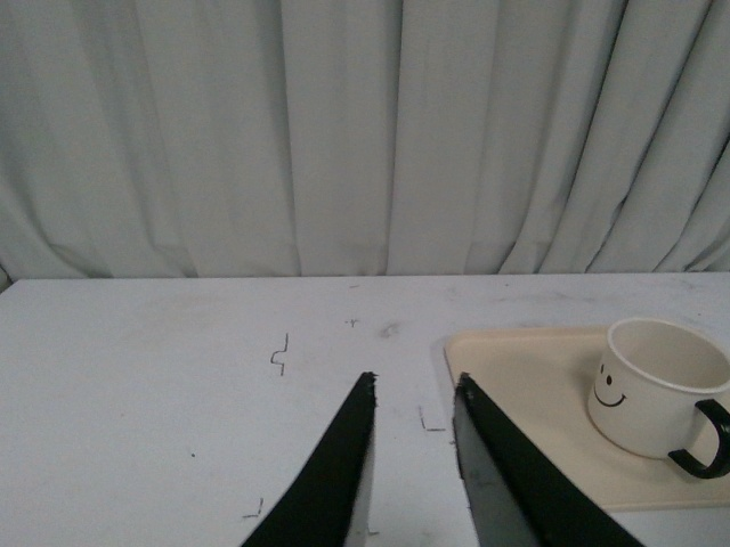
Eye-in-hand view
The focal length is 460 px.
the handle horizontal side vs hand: right
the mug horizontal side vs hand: right
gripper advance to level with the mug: 7 in
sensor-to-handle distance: 13 in
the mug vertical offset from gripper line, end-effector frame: down 6 in
